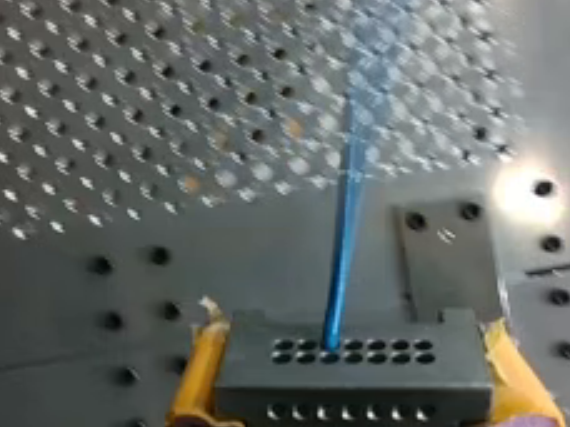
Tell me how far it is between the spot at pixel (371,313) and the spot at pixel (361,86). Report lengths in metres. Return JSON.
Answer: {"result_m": 0.12}
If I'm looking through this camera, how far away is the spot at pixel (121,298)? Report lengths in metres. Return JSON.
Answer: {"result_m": 0.41}
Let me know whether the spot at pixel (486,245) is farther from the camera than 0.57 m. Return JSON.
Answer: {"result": false}
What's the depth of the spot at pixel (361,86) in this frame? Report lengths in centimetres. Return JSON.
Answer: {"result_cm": 40}
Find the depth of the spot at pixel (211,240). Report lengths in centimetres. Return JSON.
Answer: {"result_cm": 41}
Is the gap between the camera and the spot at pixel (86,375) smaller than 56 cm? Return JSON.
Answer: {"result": true}
